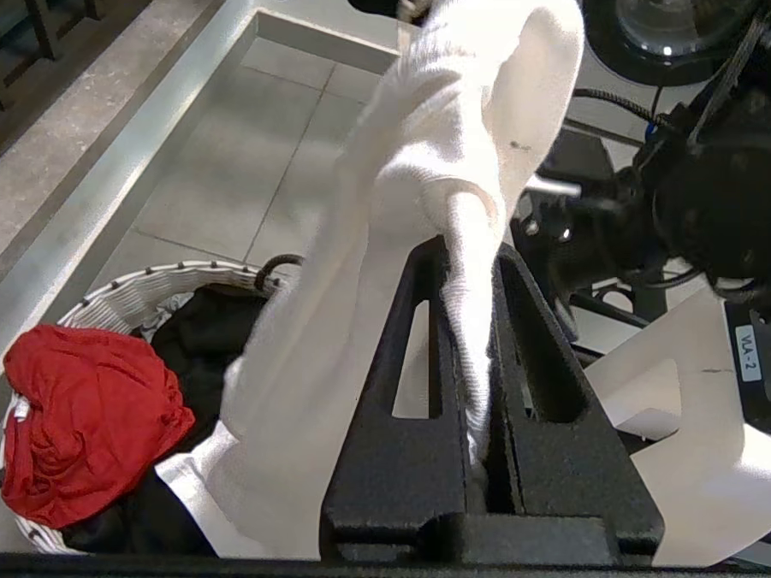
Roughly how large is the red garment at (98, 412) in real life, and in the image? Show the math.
Physical size ≈ 18.7 cm
Endpoints: (96, 512), (100, 330)
Size in pixels = √((100 - 96)² + (512 - 330)²) = 182 px
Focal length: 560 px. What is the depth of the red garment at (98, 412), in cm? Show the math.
Distance from the camera = focal length · physical size / size in pixels = 560 · 18.7 / 182 = 57.5 cm
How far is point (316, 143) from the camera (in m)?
1.377
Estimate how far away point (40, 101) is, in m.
0.844
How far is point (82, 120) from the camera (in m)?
0.882
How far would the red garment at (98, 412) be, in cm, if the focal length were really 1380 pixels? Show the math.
Distance from the camera = focal length · physical size / size in pixels = 1380 · 18.7 / 182 = 141.8 cm
